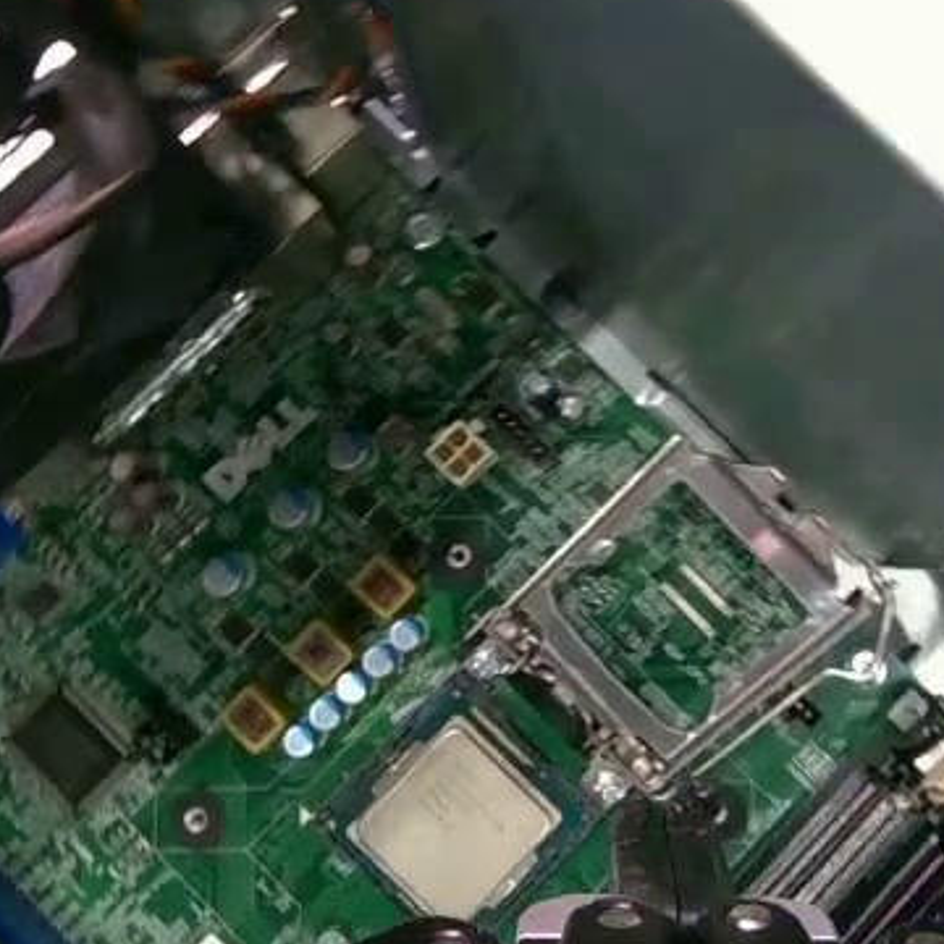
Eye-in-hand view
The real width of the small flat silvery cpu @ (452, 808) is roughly 0.034 m.
